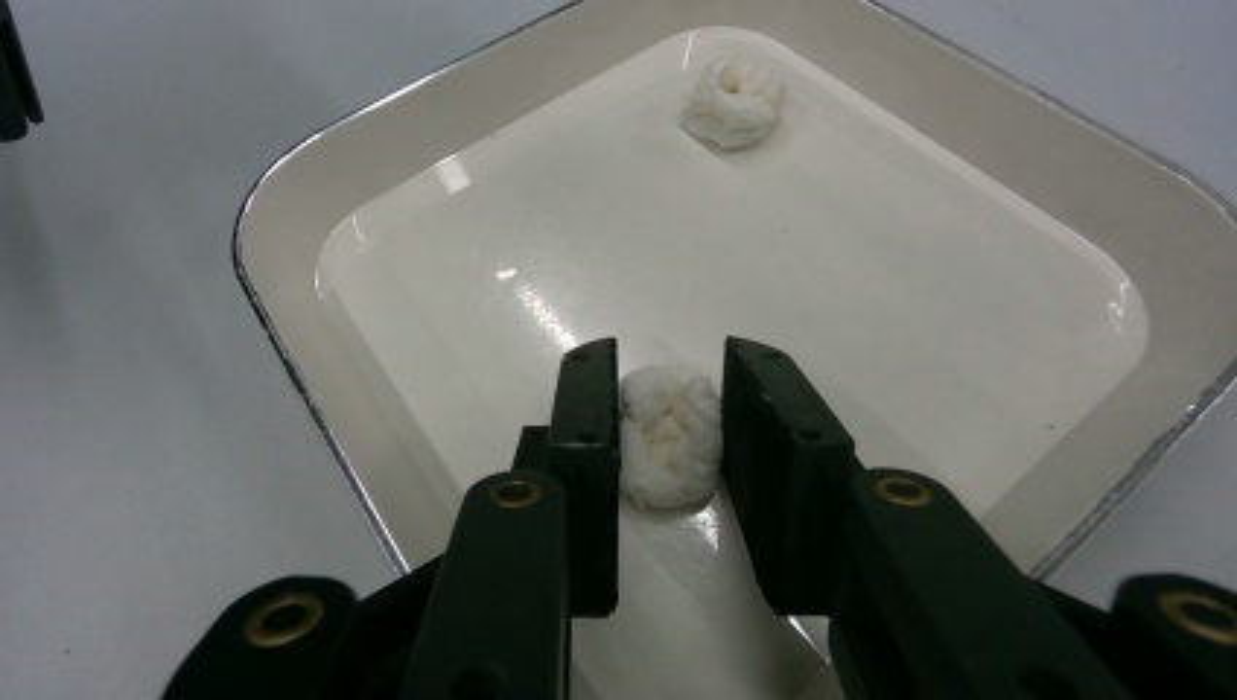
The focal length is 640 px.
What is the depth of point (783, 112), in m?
0.154
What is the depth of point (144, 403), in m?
0.128
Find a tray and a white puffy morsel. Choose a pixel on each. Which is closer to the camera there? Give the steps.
Tray: at (955, 246), depth ≈ 13.0 cm
White puffy morsel: at (672, 406), depth ≈ 9.2 cm
Compare the depths: 9.2 < 13.0
Answer: white puffy morsel
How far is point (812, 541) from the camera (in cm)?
7.2
